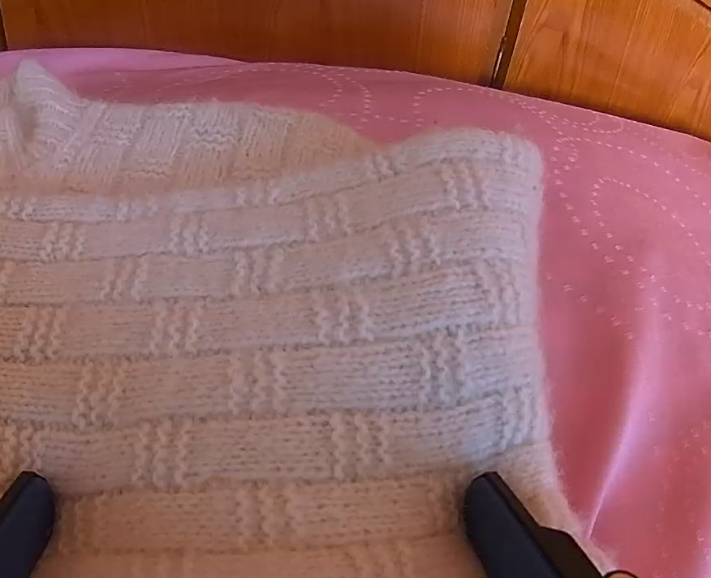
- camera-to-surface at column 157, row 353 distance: 12 centimeters.
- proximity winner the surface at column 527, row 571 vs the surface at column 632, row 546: The surface at column 527, row 571.
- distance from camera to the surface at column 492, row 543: 9 centimeters.
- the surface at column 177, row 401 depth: 11 centimeters.
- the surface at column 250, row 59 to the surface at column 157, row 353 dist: 28 centimeters.
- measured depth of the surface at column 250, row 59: 33 centimeters.
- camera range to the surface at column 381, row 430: 12 centimeters.
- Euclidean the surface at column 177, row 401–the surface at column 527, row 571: 9 centimeters.
